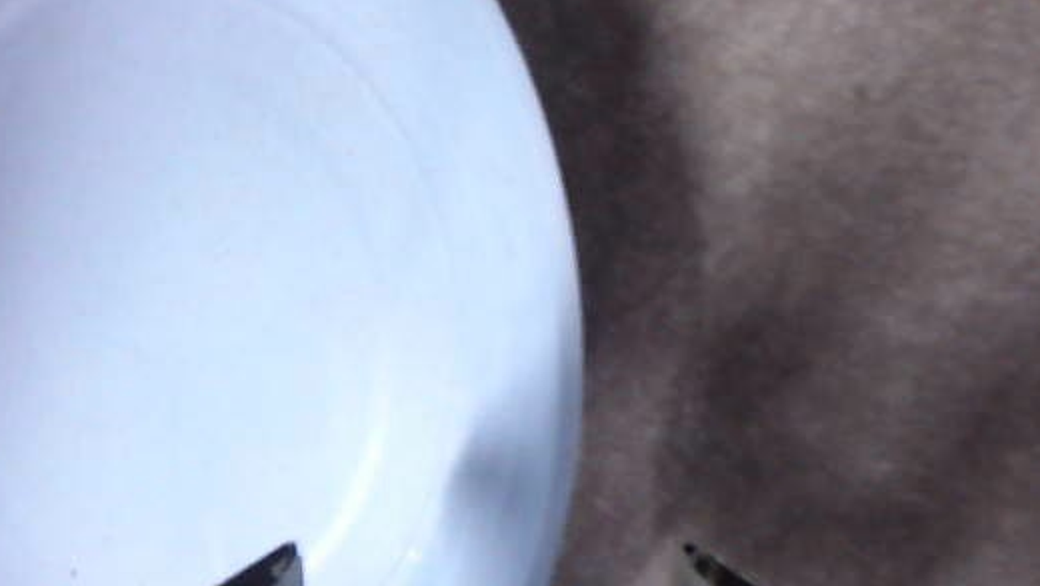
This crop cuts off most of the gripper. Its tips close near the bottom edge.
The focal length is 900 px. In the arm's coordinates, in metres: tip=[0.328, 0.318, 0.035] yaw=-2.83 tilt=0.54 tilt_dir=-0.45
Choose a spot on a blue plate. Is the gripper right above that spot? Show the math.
Blue plate: at (149, 317)
Where the gripper would land: (501, 567)
Offset right in the image: about -0.081 m
Offset up in the image: about 0.039 m
Image right, in the arm's axes = (cos(yaw), sin(yaw)) = (cos(-2.83), sin(-2.83)) = (-0.952, -0.307)
Image up, in the arm's axes = (-sin(yaw), cos(yaw)) = (0.307, -0.952)
Move = offset right * image right + offset up * image up = -0.081 * (-0.952, -0.307) + 0.039 * (0.307, -0.952) = (0.089, -0.012) m
Goal = tip + move = (0.328, 0.318) + (0.089, -0.012) = (0.417, 0.306) m
Length of the move = sqrt(0.089^2 + (-0.012)^2) = 0.090 m
Lined up (within 0.02 m)? 0.090 >= 0.02, so no
